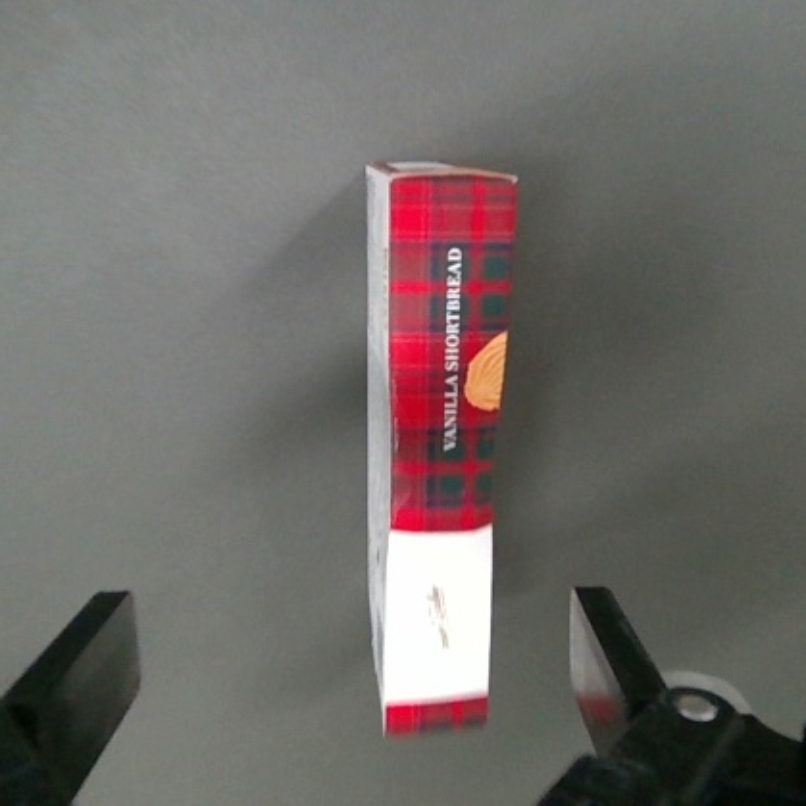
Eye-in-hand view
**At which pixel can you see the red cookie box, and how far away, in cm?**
(439, 441), 25.5 centimetres

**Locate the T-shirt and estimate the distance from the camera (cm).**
no T-shirt in view

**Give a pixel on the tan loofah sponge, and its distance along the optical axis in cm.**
not in frame

